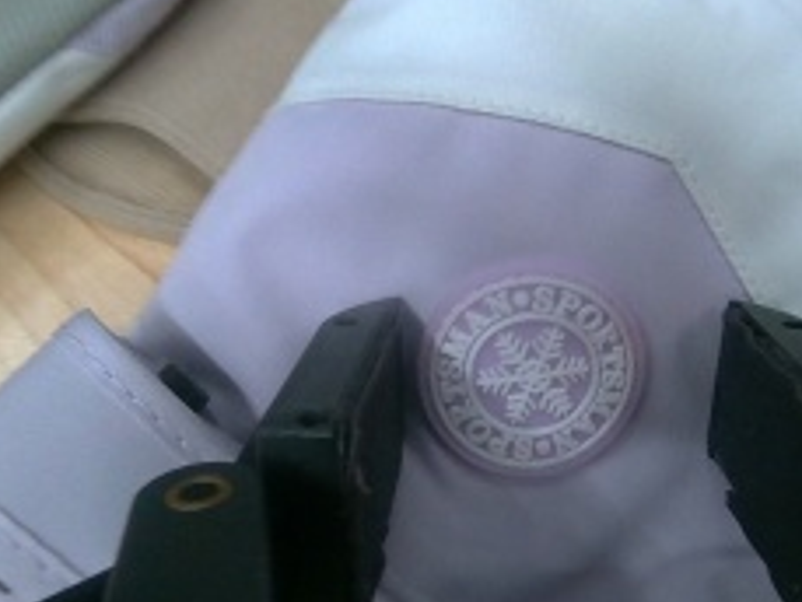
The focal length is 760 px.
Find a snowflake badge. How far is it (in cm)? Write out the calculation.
Location: (534, 372)
Endpoints: (429, 376), (635, 376)
Span in the image = 635 - 429 = 206 px
Actual span ~ 2.5 cm
Depth = focal length * actual span / span in the image = 760 * 2.5 / 206 = 9.2 cm
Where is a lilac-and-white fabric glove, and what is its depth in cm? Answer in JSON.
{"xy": [621, 260], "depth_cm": 9.4}
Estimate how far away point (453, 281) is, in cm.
9.3
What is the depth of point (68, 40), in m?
0.121
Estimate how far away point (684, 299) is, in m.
0.095
